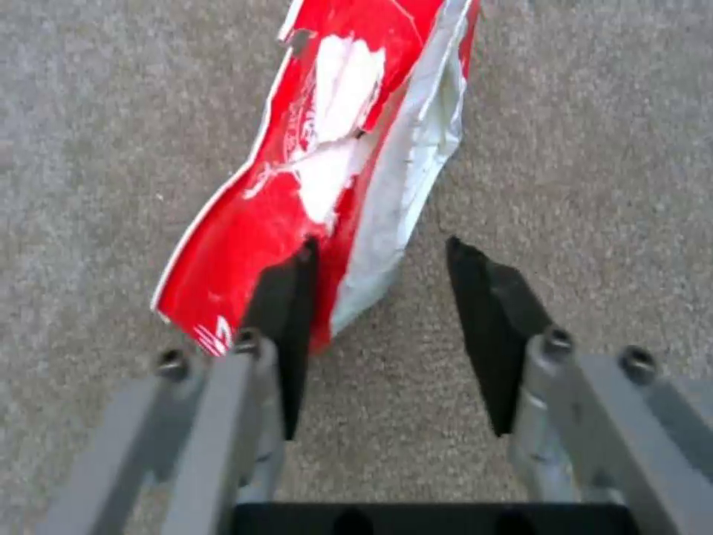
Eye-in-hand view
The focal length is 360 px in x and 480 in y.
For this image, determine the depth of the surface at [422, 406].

155 mm.

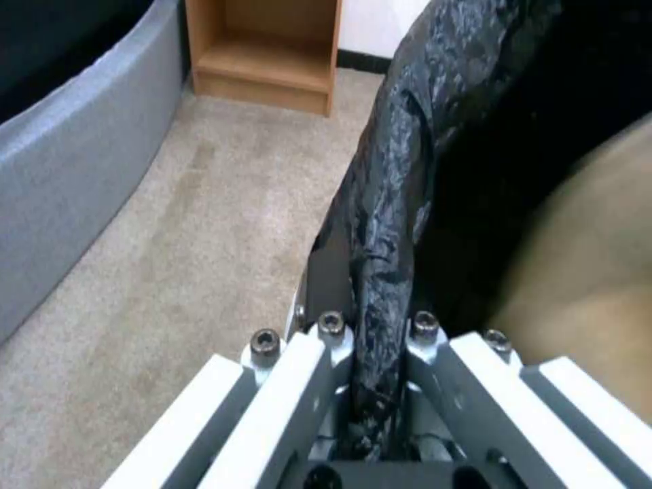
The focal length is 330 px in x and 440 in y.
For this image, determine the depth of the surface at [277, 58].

1000 mm.

